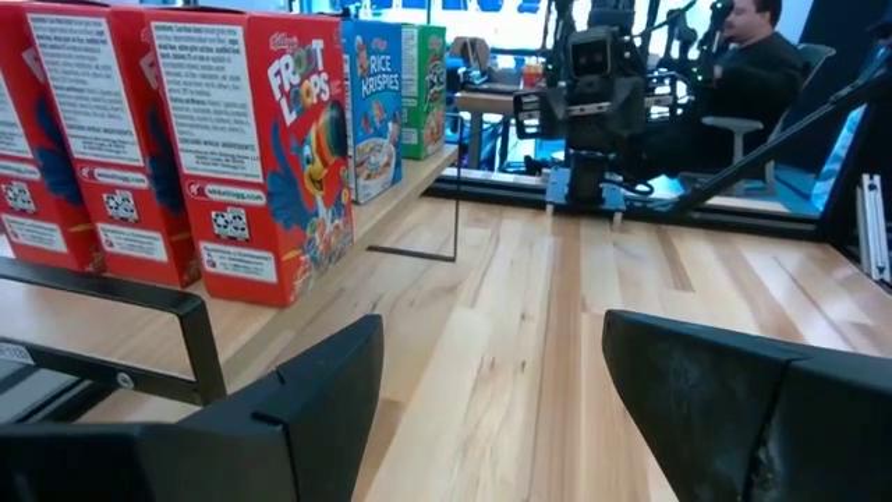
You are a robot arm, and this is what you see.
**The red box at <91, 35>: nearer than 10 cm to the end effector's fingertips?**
no

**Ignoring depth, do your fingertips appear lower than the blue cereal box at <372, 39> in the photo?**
yes

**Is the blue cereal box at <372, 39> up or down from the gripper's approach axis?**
up

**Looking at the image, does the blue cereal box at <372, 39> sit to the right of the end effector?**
no

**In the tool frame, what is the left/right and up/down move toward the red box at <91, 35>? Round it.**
left: 14 cm, up: 8 cm

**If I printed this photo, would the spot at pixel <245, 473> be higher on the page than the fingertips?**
no

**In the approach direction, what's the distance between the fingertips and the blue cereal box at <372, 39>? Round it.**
23 cm

